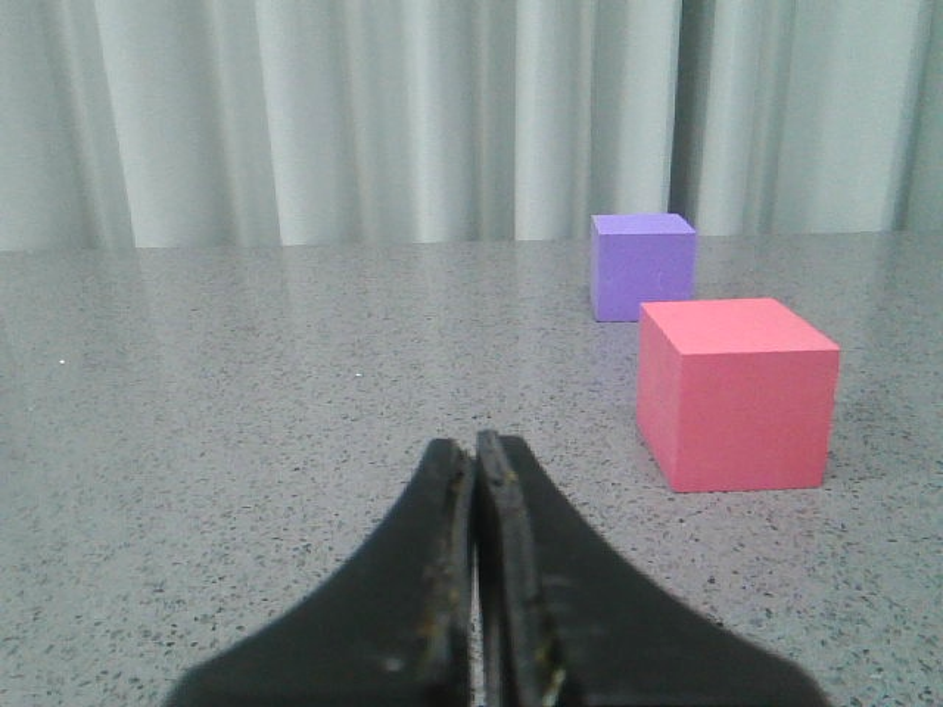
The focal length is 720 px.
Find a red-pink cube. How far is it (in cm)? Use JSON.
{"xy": [738, 374], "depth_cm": 27.2}
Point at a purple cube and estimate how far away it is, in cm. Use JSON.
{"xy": [643, 251], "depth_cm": 46.0}
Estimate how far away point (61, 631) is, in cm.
22.8
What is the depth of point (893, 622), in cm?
22.1
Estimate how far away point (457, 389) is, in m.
0.385
